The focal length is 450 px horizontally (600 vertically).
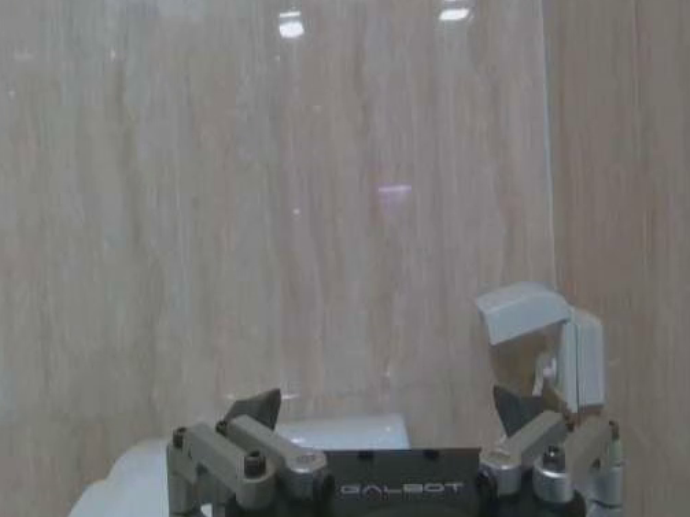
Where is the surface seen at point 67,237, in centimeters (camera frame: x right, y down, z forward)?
(-46.0, -2.6, 76.6)

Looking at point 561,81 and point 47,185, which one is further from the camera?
point 47,185

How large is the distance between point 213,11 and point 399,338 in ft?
1.64

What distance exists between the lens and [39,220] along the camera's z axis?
769 millimetres

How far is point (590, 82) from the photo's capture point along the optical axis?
0.57 meters

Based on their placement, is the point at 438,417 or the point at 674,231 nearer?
the point at 674,231

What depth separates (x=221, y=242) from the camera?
0.75m

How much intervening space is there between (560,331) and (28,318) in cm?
84.5

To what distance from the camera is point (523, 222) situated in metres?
0.71

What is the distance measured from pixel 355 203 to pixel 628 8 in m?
0.41

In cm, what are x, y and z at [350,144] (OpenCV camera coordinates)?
(0.8, -13.9, 73.0)

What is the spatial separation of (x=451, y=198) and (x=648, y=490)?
0.40 meters

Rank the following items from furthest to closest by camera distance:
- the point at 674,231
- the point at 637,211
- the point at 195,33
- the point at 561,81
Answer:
1. the point at 195,33
2. the point at 561,81
3. the point at 637,211
4. the point at 674,231

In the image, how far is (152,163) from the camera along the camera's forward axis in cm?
75.2

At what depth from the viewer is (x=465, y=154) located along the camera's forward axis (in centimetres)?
71.8

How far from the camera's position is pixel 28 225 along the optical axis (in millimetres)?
771

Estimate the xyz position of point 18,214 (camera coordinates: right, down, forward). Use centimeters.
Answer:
(-54.3, -5.5, 77.2)

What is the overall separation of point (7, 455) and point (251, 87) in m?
0.63

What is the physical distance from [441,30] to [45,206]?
0.69m

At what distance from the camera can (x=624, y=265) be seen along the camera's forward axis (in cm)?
51.4

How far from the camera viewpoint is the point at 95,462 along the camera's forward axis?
0.77 meters

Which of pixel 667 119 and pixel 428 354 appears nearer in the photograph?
pixel 667 119

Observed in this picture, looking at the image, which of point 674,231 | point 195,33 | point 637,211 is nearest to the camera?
point 674,231
